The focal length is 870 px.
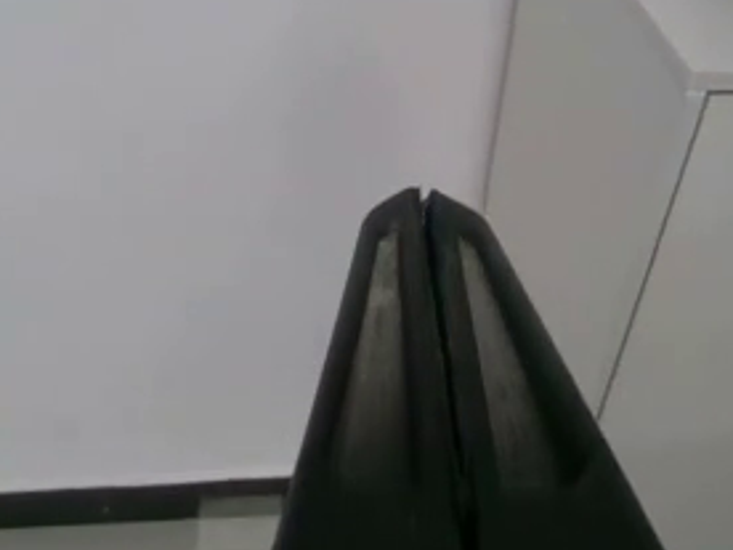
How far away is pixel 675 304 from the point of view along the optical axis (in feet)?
1.26

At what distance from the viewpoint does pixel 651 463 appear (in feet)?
1.58

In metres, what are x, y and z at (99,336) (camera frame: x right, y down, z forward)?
(-0.223, 0.050, 0.715)

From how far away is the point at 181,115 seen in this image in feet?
1.92

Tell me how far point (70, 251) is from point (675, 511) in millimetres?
459

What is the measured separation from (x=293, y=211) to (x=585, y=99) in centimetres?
27.2

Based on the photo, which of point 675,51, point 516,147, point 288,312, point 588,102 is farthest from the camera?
point 288,312

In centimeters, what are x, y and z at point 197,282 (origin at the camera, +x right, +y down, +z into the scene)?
(-13.5, 0.5, 68.8)

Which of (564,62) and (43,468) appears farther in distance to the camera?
(43,468)

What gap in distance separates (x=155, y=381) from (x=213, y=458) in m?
0.12

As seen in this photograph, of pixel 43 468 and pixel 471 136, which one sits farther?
pixel 43 468

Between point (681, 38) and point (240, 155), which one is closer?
point (681, 38)

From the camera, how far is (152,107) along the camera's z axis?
22.75 inches

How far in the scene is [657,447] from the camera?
47.1 centimetres

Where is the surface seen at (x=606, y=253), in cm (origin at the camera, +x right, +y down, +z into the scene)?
(11.5, -1.1, 41.8)

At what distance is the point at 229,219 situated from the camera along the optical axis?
648mm

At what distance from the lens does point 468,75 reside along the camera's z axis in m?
0.59

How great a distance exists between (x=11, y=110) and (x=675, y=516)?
498 mm

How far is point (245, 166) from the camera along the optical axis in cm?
61.8

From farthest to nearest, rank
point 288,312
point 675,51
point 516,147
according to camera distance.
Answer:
point 288,312, point 516,147, point 675,51

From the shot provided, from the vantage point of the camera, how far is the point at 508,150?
589 mm

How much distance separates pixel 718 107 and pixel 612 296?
0.12 meters

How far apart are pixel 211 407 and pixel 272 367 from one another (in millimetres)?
77
